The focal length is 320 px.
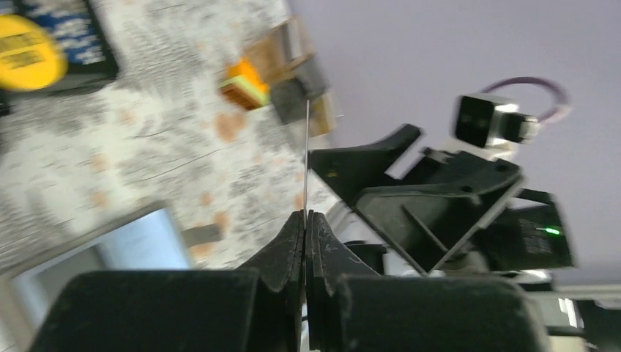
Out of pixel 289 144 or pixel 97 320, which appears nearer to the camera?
pixel 97 320

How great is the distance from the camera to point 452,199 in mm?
218

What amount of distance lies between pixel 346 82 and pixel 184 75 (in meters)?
0.452

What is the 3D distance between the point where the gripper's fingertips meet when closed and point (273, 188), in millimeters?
403

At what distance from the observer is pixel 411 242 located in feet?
0.704

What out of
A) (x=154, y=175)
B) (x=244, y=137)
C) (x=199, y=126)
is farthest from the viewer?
(x=244, y=137)

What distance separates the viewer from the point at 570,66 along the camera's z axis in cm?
60.1

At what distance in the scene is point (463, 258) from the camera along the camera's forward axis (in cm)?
28.9

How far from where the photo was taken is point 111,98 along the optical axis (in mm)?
319

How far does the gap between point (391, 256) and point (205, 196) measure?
0.298 meters

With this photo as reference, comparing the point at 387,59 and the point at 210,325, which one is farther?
the point at 387,59

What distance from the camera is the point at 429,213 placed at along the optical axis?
0.701 feet

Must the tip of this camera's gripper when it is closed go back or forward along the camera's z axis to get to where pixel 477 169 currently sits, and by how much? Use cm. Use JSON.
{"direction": "forward", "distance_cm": 8.9}

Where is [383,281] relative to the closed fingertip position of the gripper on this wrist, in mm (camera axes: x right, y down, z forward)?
(10, -8, -117)

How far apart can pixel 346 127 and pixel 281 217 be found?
0.352 metres

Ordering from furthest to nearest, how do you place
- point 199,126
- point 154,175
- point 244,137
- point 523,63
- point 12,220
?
1. point 523,63
2. point 244,137
3. point 199,126
4. point 154,175
5. point 12,220

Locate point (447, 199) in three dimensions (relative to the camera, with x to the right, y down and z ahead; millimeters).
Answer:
(93, 14, 217)

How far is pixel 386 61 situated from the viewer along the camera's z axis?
725 mm

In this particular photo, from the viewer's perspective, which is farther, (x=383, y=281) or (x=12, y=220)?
(x=12, y=220)

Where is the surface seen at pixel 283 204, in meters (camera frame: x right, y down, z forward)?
(-0.052, 0.046, 0.566)

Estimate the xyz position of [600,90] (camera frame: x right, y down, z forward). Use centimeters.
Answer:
(55.1, -16.9, 59.4)

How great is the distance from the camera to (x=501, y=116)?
257mm

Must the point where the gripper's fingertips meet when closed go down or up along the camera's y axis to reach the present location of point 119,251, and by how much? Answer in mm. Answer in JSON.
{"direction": "down", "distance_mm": 47}

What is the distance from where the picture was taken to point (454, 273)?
0.297 meters

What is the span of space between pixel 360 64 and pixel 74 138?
0.620m

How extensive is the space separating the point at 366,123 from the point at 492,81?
28.4 centimetres

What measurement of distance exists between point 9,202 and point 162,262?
0.434 ft
